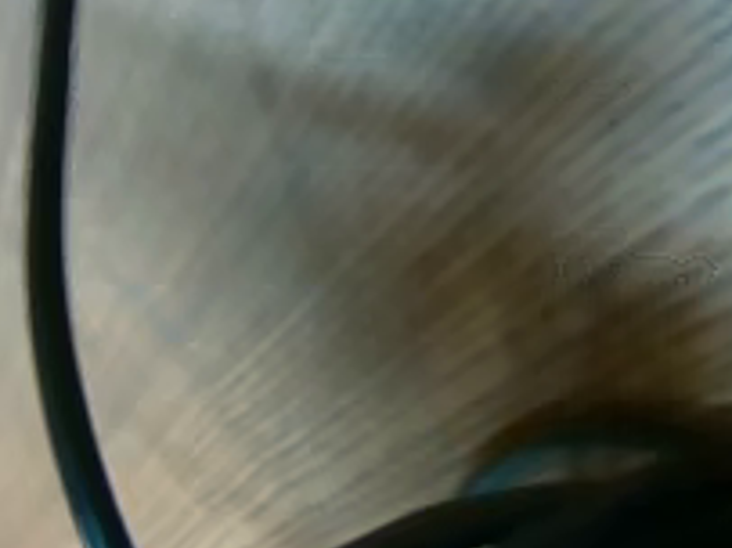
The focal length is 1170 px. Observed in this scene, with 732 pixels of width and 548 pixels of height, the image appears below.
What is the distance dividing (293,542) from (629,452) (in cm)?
11.4

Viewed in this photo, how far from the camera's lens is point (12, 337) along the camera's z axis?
0.32 m

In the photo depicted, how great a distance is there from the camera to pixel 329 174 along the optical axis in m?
0.17

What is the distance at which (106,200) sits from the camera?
235 millimetres

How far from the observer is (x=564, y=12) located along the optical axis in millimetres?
126

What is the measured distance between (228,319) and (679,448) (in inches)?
3.94

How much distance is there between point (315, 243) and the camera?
0.19m

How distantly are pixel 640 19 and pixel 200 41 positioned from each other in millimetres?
83

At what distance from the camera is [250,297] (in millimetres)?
212

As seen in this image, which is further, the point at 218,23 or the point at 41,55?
the point at 41,55

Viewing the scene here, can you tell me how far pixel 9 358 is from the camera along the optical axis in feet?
1.08

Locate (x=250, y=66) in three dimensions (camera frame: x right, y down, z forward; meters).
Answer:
(-0.016, -0.031, 0.175)

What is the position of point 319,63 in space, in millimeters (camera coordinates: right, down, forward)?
(-6, -29, 163)

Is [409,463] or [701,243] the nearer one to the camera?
[701,243]

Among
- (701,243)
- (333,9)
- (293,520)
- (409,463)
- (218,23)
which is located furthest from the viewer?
(293,520)

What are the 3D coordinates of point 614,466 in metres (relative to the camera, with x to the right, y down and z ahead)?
(0.034, 0.027, 0.159)

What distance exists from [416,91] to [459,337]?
3.9 centimetres

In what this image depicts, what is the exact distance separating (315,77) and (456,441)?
0.06 meters

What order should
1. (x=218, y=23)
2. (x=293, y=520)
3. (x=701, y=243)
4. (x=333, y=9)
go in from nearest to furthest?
(x=701, y=243)
(x=333, y=9)
(x=218, y=23)
(x=293, y=520)

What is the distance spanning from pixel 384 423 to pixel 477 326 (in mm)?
40

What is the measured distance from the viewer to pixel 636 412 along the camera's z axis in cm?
15.0

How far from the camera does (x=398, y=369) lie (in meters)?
0.19
